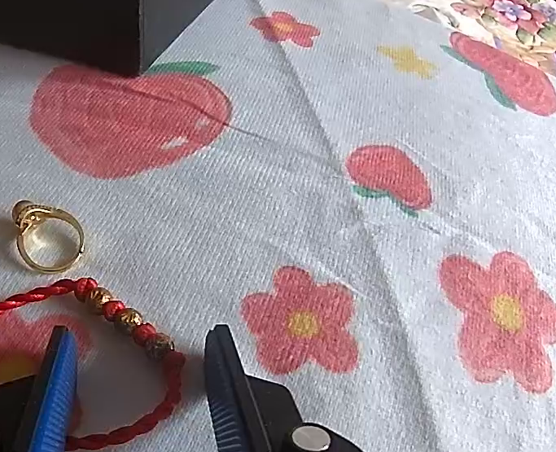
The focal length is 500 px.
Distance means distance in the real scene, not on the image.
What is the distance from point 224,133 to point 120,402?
0.11 meters

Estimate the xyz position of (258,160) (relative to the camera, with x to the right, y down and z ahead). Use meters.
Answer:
(-0.007, -0.023, 0.180)

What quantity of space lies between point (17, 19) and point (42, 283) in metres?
0.13

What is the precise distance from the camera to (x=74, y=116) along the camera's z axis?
0.18 meters

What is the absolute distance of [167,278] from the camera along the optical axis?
0.464 feet

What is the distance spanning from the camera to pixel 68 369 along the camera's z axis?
0.333 feet

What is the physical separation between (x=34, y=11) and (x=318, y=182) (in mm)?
138

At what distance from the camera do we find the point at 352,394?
0.13 m

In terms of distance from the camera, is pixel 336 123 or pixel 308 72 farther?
pixel 308 72

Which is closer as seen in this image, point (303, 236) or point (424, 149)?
point (303, 236)

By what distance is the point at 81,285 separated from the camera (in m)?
0.13

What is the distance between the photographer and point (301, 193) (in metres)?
0.17

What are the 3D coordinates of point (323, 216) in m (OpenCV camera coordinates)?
(0.015, -0.003, 0.169)

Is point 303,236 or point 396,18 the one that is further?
point 396,18

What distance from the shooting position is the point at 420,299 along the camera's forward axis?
0.16 metres

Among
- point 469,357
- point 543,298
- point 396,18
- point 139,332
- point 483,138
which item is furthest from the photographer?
point 396,18

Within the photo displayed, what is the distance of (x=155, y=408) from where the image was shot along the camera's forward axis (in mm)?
117

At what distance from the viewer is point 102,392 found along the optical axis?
0.12 meters

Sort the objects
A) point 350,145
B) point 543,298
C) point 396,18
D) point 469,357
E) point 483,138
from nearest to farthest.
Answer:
point 469,357 < point 543,298 < point 350,145 < point 483,138 < point 396,18

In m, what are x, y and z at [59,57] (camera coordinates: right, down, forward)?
(-0.094, -0.076, 0.199)

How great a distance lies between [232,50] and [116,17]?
6.3 cm

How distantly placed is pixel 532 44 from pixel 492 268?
1091 mm

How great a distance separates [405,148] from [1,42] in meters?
0.19
